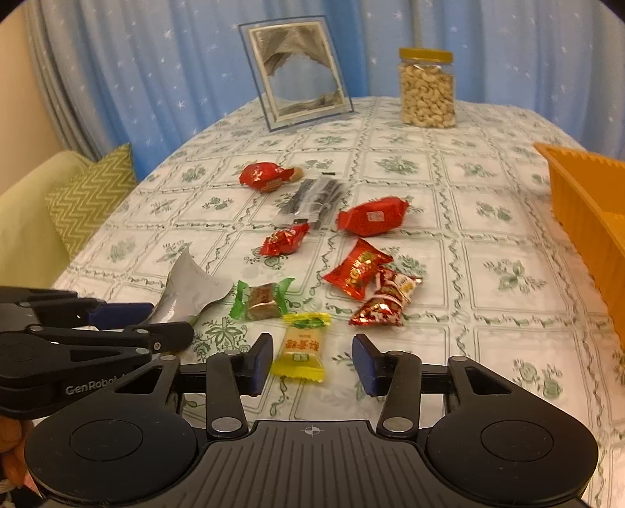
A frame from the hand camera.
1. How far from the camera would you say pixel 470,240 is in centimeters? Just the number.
21.7
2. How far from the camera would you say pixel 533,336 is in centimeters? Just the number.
14.5
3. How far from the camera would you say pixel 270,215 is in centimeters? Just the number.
28.7
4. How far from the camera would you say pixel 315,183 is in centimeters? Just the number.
27.7
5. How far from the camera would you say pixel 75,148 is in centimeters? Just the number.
88.9
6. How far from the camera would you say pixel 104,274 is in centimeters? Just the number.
26.7
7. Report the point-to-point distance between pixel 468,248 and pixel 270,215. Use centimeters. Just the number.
18.7
